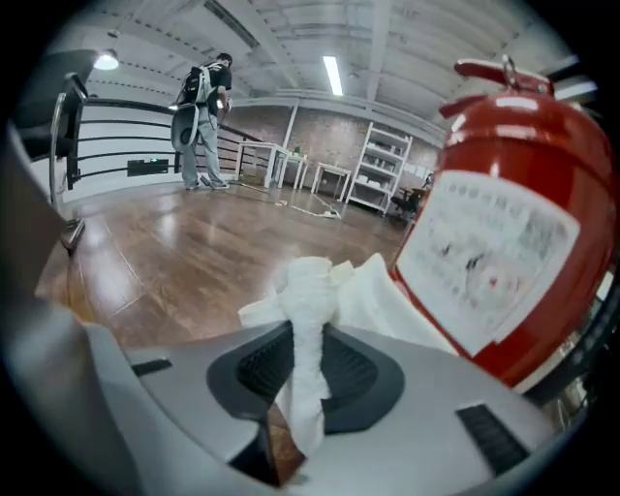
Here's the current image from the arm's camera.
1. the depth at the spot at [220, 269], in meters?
about 0.419 meters
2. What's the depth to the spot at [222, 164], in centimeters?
about 297.0 centimeters
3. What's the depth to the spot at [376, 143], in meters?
about 3.042 meters
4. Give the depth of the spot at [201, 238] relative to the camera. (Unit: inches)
about 21.4 inches
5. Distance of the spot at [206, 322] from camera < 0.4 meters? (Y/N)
Y
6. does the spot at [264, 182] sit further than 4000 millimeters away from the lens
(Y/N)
N
